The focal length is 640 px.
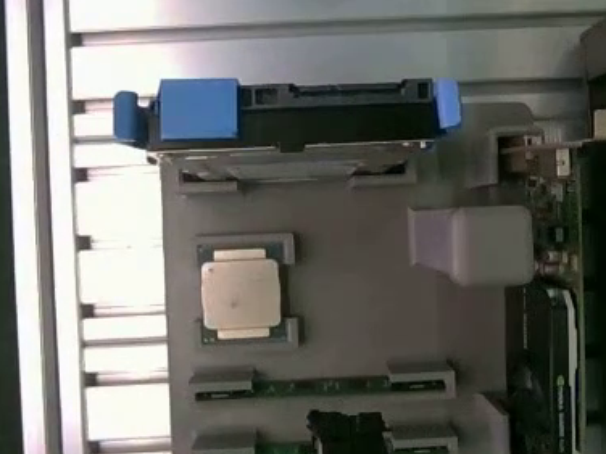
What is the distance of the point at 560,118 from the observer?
373 mm

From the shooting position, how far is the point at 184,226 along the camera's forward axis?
36.7cm

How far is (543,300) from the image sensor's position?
0.30 meters

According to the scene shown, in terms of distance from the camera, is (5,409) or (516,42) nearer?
(516,42)

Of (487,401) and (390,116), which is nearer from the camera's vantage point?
(390,116)

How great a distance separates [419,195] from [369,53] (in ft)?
0.29

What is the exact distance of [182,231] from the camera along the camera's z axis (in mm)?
367

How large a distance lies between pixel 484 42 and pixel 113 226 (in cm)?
24.5

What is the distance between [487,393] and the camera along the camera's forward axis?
366mm

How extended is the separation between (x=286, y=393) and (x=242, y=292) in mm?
61

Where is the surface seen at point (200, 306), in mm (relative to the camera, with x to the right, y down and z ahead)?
(-58, 45, 367)

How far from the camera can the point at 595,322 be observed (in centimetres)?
37.2

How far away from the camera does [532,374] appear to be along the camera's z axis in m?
0.31

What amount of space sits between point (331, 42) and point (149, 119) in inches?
7.28

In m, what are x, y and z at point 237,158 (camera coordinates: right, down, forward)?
(-0.024, -0.026, 0.238)

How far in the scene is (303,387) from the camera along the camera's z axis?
360mm

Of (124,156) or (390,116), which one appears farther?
(124,156)
